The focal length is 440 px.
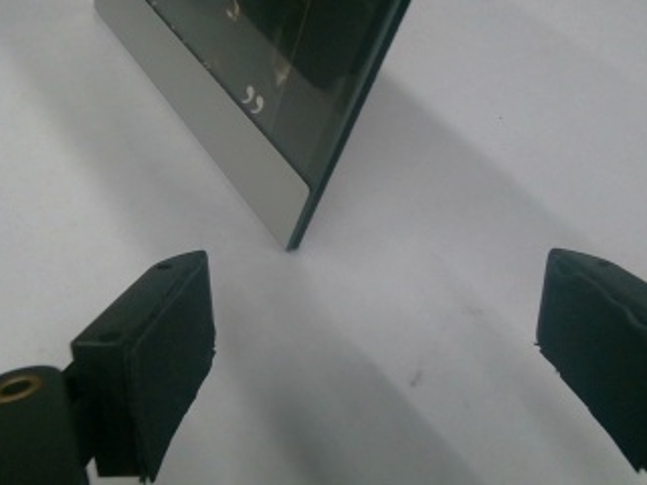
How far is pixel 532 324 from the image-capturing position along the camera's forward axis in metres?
0.150

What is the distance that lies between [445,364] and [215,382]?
70 millimetres

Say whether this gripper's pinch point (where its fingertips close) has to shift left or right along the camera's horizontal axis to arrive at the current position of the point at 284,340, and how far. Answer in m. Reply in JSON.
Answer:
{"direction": "left", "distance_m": 0.024}

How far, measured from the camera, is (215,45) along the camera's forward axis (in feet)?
0.469

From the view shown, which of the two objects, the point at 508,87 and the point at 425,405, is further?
the point at 508,87

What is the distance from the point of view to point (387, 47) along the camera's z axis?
0.099 meters

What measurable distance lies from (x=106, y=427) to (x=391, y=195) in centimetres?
13.1

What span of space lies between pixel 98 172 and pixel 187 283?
0.321 ft

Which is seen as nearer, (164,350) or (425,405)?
(164,350)

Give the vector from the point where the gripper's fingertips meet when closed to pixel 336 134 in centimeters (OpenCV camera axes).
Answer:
(-0.9, -3.5, 0.3)

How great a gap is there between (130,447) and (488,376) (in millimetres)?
109

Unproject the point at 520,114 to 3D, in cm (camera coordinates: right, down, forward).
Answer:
(9.7, -6.3, 21.3)

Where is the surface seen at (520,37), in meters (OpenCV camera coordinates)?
(0.116, -0.121, 0.254)

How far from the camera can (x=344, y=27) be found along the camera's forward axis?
101 mm

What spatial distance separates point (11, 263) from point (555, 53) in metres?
0.281

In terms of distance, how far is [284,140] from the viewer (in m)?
0.132

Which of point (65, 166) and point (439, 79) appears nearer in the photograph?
point (65, 166)

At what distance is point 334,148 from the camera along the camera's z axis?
11.8 cm

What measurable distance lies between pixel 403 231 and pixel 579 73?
0.548ft

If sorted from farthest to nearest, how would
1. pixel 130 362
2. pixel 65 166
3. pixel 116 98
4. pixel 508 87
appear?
pixel 508 87
pixel 116 98
pixel 65 166
pixel 130 362

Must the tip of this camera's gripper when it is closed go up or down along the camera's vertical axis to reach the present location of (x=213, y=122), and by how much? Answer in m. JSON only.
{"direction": "up", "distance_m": 0.049}

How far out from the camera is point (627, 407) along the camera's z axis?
2.73 inches

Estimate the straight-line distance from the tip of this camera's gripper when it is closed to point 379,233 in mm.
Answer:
50

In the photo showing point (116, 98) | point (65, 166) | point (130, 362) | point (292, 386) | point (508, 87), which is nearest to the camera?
point (130, 362)

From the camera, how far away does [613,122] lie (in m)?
0.222

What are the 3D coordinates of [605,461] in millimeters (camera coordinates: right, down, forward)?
(84, 65, 127)

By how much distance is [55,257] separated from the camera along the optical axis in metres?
0.136
